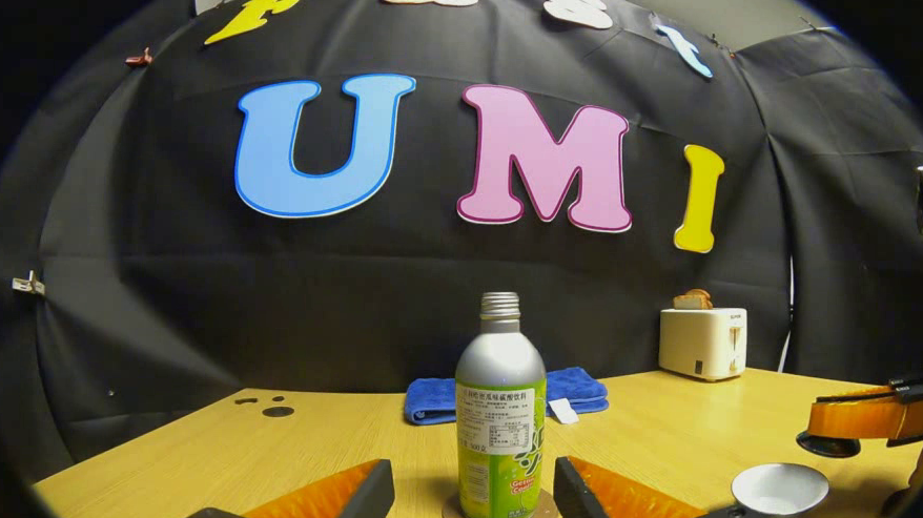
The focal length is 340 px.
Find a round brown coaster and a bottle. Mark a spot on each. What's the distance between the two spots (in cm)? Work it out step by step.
Round brown coaster: pixel (546, 511), depth ≈ 23.2 cm
Bottle: pixel (499, 369), depth ≈ 20.4 cm
Difference in the image plane ≈ 15.8 cm
Depth difference = 23.2 − 20.4 = 2.8 cm
Distance = √(difference in the image plane² + depth difference²) = √(15.8² + 2.8²) = 16.0 cm
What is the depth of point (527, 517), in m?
0.219
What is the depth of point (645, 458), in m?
0.303
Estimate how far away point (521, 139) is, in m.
0.527
